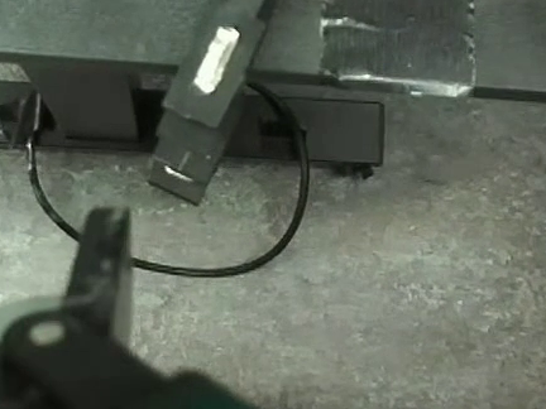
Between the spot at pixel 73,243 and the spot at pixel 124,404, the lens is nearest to the spot at pixel 124,404.
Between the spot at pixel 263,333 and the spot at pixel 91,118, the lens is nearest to the spot at pixel 91,118.
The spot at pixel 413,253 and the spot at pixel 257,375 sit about 24.1 cm from each other.
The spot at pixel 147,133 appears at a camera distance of 105.8 cm.
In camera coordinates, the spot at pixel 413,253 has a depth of 115.6 cm.
